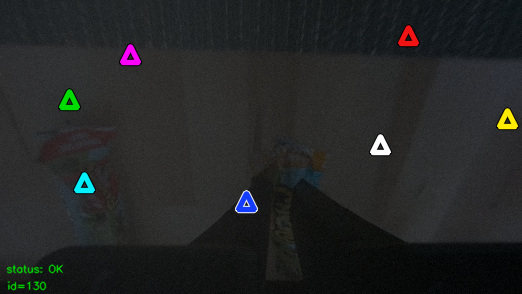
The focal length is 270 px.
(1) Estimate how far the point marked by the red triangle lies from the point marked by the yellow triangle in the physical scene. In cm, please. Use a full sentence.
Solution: From the point marked by the yellow triangle to the point marked by the red triangle it is 8.3 cm.
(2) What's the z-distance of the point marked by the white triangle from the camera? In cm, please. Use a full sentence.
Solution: Looking through the camera, the point marked by the white triangle is about 15.8 cm away.
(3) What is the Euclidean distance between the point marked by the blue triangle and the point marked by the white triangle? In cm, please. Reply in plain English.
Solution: Straight-line distance, the point marked by the blue triangle to the point marked by the white triangle: 11.0 cm.
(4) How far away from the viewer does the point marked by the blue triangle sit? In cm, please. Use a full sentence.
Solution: The estimated depth of the point marked by the blue triangle from the camera is 8.1 cm.
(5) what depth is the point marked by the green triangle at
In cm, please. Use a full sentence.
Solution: The point marked by the green triangle is at a depth of 13.9 cm.
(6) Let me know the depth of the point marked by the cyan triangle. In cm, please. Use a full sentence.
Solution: From the lens, the point marked by the cyan triangle is about 13.3 cm away.
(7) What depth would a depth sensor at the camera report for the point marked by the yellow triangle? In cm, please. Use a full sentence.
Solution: The depth of the point marked by the yellow triangle is 15.1 cm.
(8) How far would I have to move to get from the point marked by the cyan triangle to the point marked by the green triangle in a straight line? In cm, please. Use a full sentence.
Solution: The actual distance between the point marked by the cyan triangle and the point marked by the green triangle is close to 4.5 cm.
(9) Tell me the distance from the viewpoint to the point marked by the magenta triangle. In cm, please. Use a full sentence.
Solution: From where the picture was taken, the point marked by the magenta triangle is about 12.8 cm away.
